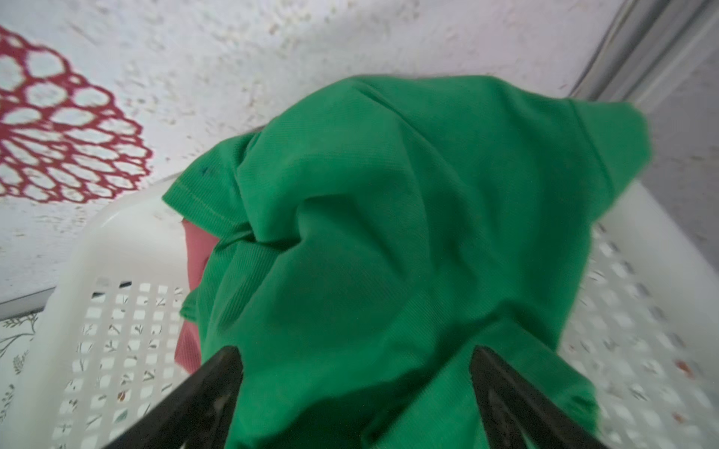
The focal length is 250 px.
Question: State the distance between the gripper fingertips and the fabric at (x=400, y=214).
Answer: 0.072 meters.

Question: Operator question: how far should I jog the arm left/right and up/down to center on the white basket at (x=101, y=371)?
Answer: Left 0.170 meters; down 0.074 meters.

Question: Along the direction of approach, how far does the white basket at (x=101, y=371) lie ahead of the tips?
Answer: 0.047 meters.

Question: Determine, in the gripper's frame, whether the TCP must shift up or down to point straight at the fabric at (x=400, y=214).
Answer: Up.

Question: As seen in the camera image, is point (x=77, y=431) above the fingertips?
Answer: No.

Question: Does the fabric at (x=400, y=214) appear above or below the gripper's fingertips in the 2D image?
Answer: Above.

